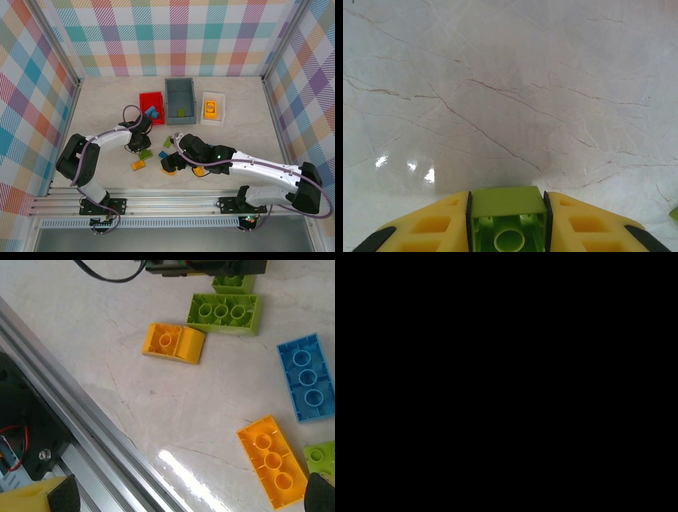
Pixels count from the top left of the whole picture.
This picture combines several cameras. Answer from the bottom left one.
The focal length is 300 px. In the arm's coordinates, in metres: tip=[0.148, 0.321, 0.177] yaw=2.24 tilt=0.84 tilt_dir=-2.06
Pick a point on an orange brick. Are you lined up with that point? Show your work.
Orange brick: pixel (275, 461)
Spot straight below the gripper: (271, 476)
Error right in the image ≈ 0.004 m
Error up in the image ≈ 0.010 m
Image right, in the arm's axes = (cos(yaw), sin(yaw)) = (cos(2.24), sin(2.24)) = (-0.620, 0.784)
Image up, in the arm's axes = (-sin(yaw), cos(yaw)) = (-0.784, -0.620)
Move = error right × image right + error up × image up = 0.004 × (-0.620, 0.784) + 0.010 × (-0.784, -0.620) = (-0.010, -0.003) m
New position = tip + move = (0.148, 0.321) + (-0.010, -0.003) = (0.138, 0.318) m
Distance to move = √((-0.010)² + (-0.003)²) = 0.010 m
Lined up (within 0.02 m)? 0.010 < 0.02, so yes
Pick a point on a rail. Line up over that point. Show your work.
Rail: pixel (79, 441)
Spot straight below the gripper: (271, 476)
Error right in the image ≈ -0.214 m
Error up in the image ≈ 0.037 m
Image right, in the arm's axes = (cos(yaw), sin(yaw)) = (cos(2.24), sin(2.24)) = (-0.620, 0.784)
Image up, in the arm's axes = (-sin(yaw), cos(yaw)) = (-0.784, -0.620)
Move = error right × image right + error up × image up = -0.214 × (-0.620, 0.784) + 0.037 × (-0.784, -0.620) = (0.104, -0.191) m
New position = tip + move = (0.148, 0.321) + (0.104, -0.191) = (0.252, 0.130) m
Distance to move = √(0.104² + (-0.191)²) = 0.217 m
Lined up to begin with (within 0.02 m)? 0.217 ≥ 0.02, so no
